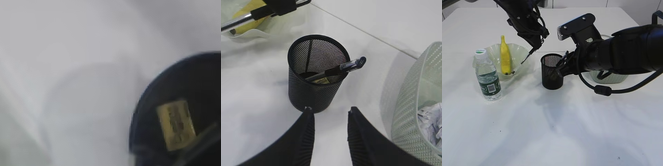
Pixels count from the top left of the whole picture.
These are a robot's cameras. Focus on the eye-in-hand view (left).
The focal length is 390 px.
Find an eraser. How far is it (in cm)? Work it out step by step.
Position in the image: (176, 123)
Edge pixels: (161, 129), (192, 121)
Size in pixels = sqrt((192 - 161)^2 + (129 - 121)^2) = 32 px
True size ≈ 2.1 cm
Depth = focal length * true size / size in pixels = 390 * 2.1 / 32 = 25.6 cm
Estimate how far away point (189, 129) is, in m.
0.263
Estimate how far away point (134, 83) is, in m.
0.285
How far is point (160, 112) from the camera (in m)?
0.265
